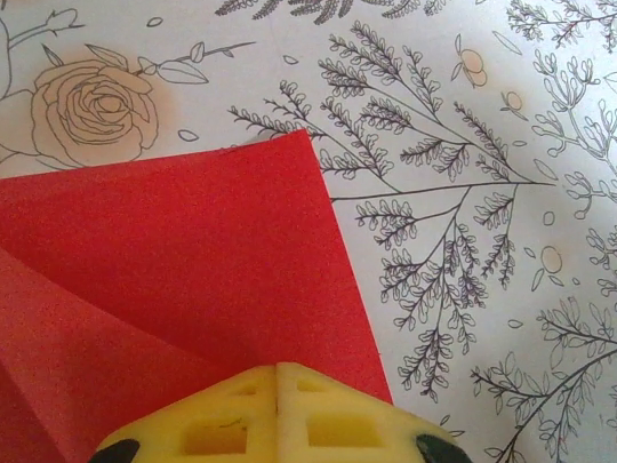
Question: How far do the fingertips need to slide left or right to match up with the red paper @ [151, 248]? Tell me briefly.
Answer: Just about 26 millimetres left.

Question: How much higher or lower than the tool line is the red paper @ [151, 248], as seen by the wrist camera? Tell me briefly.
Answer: Roughly 27 millimetres up.

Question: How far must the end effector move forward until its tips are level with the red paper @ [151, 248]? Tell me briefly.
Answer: Still 12 millimetres.

